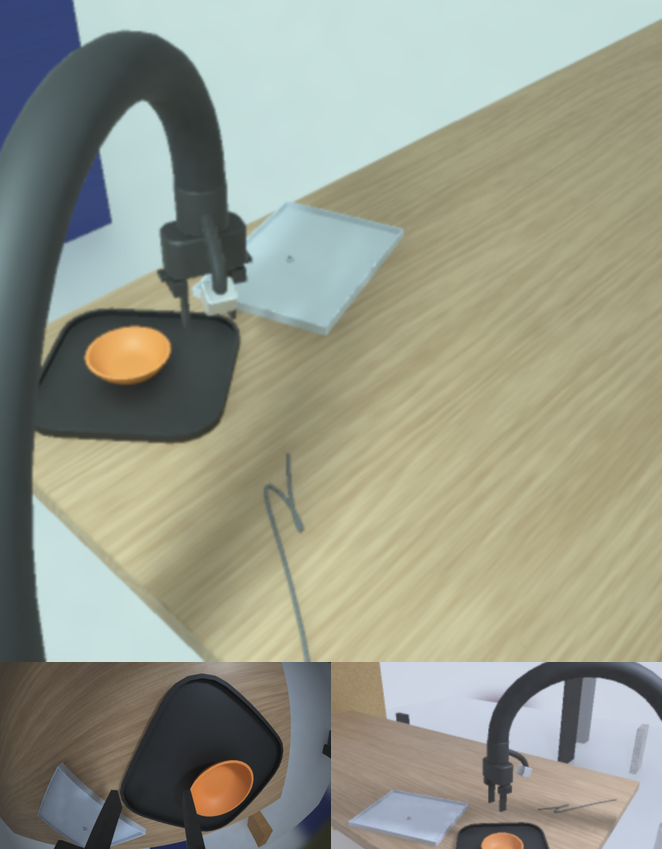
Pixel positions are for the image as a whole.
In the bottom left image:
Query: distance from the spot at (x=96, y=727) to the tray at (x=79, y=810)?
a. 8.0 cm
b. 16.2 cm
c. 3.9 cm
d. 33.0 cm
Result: b. 16.2 cm
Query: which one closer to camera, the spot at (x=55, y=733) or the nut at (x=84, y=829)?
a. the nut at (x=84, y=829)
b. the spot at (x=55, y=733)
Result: b. the spot at (x=55, y=733)
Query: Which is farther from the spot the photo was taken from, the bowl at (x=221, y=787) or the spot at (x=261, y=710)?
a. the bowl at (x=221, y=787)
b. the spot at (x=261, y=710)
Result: a. the bowl at (x=221, y=787)
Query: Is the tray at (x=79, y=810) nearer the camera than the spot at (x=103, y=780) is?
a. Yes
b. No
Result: b. No
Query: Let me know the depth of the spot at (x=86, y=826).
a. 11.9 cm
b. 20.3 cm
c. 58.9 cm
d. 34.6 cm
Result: b. 20.3 cm
